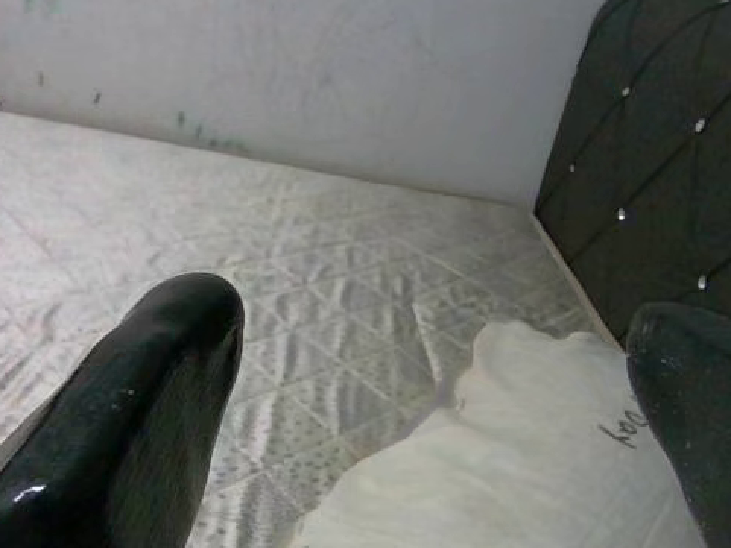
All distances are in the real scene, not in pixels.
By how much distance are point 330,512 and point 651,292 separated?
66.2 cm

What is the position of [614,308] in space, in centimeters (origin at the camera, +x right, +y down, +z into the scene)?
(41.6, 5.8, 100.7)

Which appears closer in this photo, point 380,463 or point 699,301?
point 380,463

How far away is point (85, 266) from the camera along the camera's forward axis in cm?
91.1

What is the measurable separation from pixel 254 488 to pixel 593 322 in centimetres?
66.7

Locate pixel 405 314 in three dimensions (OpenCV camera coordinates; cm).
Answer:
(6.2, 6.4, 95.3)

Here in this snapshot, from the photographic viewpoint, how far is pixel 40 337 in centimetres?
75.4

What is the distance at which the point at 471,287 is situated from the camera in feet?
3.532

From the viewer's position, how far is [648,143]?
988mm

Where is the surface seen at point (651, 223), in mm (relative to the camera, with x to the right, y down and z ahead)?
(446, -78, 939)

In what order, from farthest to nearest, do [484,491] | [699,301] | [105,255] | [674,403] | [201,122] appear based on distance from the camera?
[201,122] → [105,255] → [699,301] → [484,491] → [674,403]

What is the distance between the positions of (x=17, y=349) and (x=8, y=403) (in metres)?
0.093

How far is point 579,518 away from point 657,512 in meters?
0.065

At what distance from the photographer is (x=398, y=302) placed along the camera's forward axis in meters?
0.984

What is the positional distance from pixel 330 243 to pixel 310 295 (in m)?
0.194

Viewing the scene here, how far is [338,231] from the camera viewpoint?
1.184 meters

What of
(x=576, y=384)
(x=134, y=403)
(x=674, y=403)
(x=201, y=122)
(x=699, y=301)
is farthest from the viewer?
(x=201, y=122)

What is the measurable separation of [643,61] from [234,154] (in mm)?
899

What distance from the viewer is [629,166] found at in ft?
3.392

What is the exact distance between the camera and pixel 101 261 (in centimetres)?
93.1

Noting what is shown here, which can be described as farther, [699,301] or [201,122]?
[201,122]

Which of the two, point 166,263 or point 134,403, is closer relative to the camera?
point 134,403

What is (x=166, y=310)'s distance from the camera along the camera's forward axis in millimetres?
86
